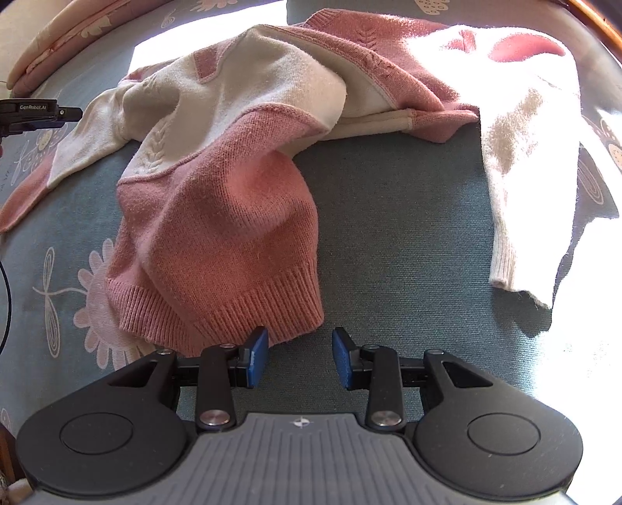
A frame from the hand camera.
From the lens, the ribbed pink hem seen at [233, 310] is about 17.0 cm away.
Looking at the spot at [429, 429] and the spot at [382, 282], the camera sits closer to the spot at [429, 429].
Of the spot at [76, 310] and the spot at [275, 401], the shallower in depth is the spot at [275, 401].
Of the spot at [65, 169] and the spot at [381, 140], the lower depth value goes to the spot at [381, 140].
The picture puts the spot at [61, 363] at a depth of 22.4 cm.
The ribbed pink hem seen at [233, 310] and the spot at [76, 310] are 20.6 cm apart.
